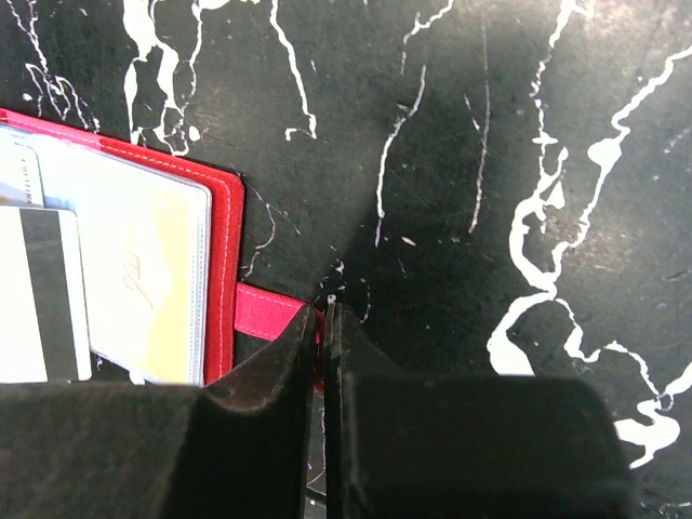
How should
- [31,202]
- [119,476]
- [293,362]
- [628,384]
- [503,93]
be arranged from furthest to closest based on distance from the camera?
[31,202] → [628,384] → [503,93] → [293,362] → [119,476]

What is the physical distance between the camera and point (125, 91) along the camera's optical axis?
0.143 meters

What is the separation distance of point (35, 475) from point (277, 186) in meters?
0.118

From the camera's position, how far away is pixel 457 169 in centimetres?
12.0

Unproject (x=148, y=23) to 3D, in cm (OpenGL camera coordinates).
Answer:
(-6.2, 7.5, -13.1)

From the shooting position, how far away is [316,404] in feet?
0.574

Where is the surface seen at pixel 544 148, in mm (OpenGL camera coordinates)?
(52, 30, -112)

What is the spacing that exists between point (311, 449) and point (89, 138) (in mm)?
153

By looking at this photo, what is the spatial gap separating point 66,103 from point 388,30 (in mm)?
120

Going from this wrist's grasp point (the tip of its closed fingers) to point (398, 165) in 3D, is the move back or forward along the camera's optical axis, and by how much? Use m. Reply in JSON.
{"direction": "back", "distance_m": 0.024}

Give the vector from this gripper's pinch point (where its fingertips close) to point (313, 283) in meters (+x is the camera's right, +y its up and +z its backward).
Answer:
(-0.004, 0.010, -0.002)

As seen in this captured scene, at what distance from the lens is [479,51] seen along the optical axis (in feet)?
0.352

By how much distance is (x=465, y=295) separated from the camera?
0.443ft

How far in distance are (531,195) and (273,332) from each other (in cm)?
10.3

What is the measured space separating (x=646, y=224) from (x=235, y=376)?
0.110 metres

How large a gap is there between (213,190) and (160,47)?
0.154 ft

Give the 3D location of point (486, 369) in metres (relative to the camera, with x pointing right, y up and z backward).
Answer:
(0.047, -0.036, -0.143)

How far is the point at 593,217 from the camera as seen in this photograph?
0.115 m

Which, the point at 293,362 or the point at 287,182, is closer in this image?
the point at 293,362

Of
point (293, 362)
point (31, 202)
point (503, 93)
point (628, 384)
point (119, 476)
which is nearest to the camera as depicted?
point (119, 476)

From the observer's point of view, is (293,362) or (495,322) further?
(495,322)

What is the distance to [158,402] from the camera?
0.032 meters

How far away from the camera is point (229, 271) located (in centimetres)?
15.8

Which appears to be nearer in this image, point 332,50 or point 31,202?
point 332,50

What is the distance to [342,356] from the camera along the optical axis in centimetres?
9.4

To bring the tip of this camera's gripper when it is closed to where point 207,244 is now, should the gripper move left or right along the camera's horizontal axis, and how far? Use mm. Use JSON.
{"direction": "left", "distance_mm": 42}

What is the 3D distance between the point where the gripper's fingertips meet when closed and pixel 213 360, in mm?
59
